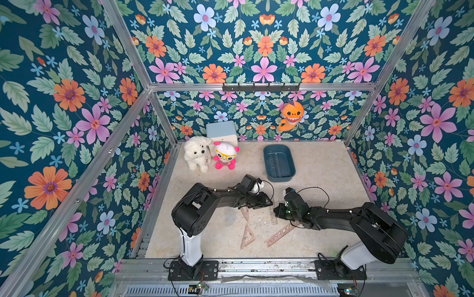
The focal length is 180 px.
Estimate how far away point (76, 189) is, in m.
0.554
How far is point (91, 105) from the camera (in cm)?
64.0
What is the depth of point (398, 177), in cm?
86.2
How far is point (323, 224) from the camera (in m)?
0.622
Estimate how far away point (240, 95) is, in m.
1.015
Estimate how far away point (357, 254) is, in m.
0.566
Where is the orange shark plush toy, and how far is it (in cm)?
(292, 112), 99.0 cm
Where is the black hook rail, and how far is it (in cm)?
(226, 87), 93.7 cm
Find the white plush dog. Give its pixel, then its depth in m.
(196, 153), 0.951 m
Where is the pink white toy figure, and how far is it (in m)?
(225, 153), 0.960 m
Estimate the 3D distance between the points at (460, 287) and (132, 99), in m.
1.458
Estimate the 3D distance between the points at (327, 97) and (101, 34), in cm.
105.8
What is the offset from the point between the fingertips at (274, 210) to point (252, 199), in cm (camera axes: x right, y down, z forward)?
-11.3, -7.7, -9.1
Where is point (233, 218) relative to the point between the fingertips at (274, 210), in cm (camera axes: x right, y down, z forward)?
-20.6, 3.5, -1.9
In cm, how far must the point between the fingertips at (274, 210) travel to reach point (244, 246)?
22.2
